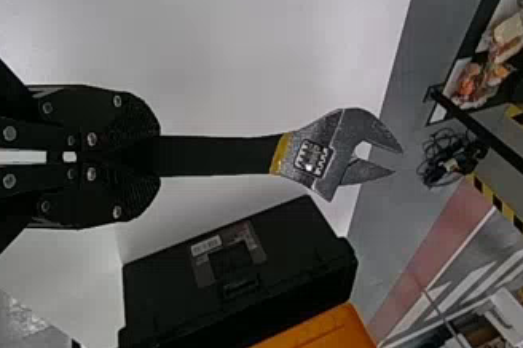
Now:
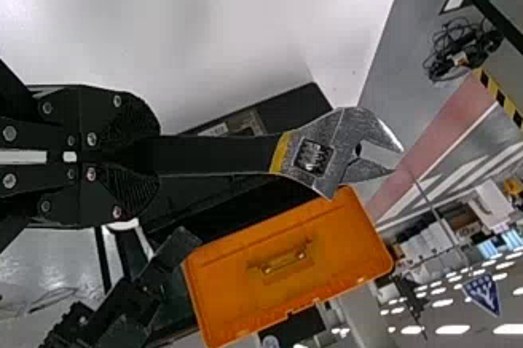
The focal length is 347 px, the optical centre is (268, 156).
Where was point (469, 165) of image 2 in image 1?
[478, 272]
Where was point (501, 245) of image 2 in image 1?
out of view
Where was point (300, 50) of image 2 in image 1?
hidden
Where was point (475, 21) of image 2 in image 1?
[460, 131]
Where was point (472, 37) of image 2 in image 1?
[460, 145]
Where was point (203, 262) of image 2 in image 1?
out of view
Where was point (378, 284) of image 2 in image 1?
out of view
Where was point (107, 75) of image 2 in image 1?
hidden
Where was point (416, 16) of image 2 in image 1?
[405, 128]
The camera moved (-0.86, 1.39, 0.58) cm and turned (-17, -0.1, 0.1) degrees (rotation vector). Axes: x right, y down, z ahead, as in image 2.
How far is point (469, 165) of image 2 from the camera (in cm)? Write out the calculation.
Same point in image 1: (478, 272)
Lens distortion: small
With the camera's turn undone = (478, 272) rotated by (17, 0.1, -0.1) degrees = (468, 165)
Disparity in x = 468 - 469 = -1 px, too small to triangulate
Estimated depth: about 532.5 cm
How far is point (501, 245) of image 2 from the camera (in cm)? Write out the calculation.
Same point in image 1: out of view, so can't triangulate
Estimated depth: about 703.2 cm
